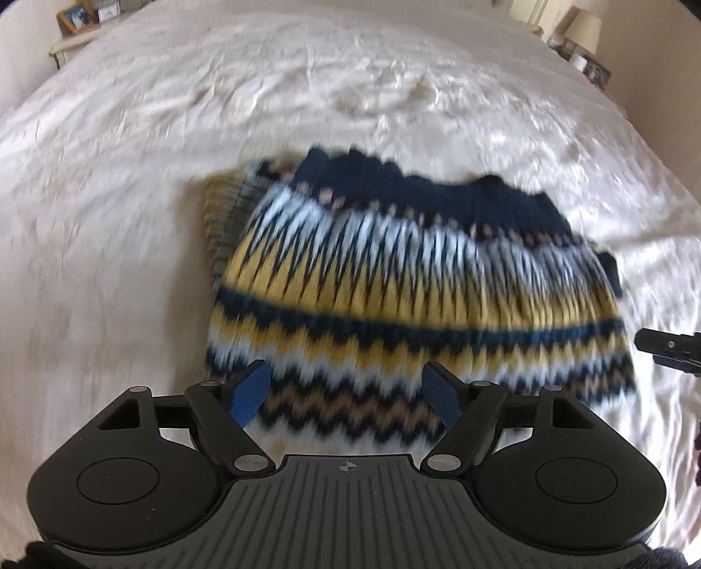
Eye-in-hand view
(1) how far away is pixel (403,338) from the camera in this shot
Answer in a sentence.
Solution: The scene depth at pixel (403,338) is 8.6 inches.
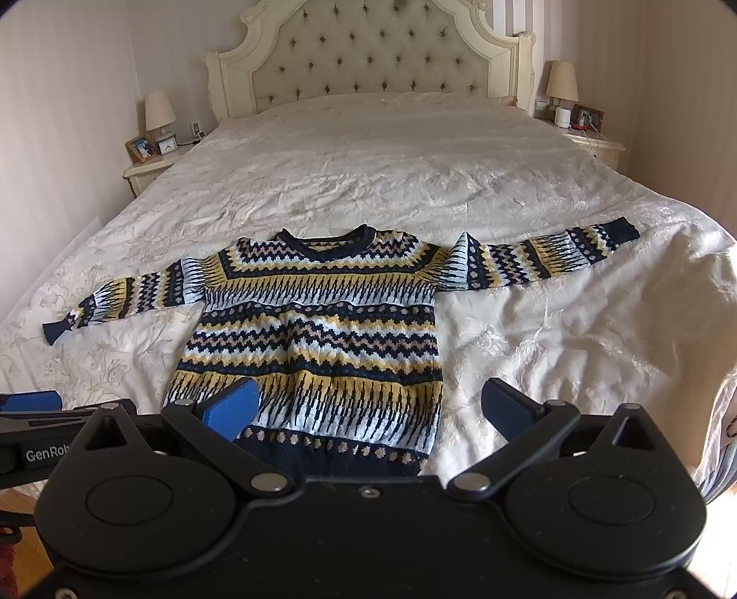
(2) how far away is pixel (653,348) from the camera in this shot
Answer in a sentence.
Solution: The scene depth at pixel (653,348) is 14.5 inches.
